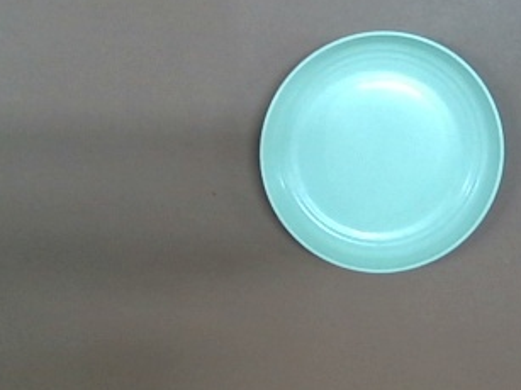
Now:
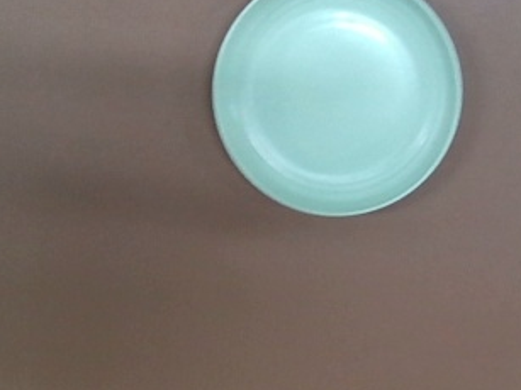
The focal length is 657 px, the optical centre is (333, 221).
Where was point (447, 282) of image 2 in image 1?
[501, 328]
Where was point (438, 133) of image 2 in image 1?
[483, 182]
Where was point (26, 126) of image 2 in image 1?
[74, 208]
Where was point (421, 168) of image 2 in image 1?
[469, 218]
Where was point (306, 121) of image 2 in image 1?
[352, 181]
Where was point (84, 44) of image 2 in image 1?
[128, 125]
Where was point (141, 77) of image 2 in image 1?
[187, 151]
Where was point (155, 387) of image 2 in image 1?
out of view
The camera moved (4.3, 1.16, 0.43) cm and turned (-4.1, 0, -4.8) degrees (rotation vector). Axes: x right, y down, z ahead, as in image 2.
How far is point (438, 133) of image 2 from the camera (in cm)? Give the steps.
In image 1: (483, 182)
Lens distortion: small
With the camera's turn undone = (483, 182) rotated by (4.1, 0, 4.8) degrees = (489, 147)
Parallax in x = 489 - 438 = 51 px
Pixels from centre = 489 - 333 = 156 px
Depth = (focal length × move right - pixels from centre × move ahead) / parallax = (657 × 4.3 - 156 × 0.43) / 51 = (2825.1 - 67.08) / 51 = 2758.02 / 51 = 54.1 cm
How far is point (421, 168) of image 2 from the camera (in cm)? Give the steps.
In image 1: (469, 218)
Lens distortion: small
With the camera's turn undone = (469, 218) rotated by (4.1, 0, 4.8) degrees = (471, 182)
Parallax in x = 471 - 421 = 50 px
Pixels from centre = 471 - 333 = 138 px
Depth = (focal length × move right - pixels from centre × move ahead) / parallax = (657 × 4.3 - 138 × 0.43) / 50 = (2825.1 - 59.34) / 50 = 2765.76 / 50 = 55.3 cm
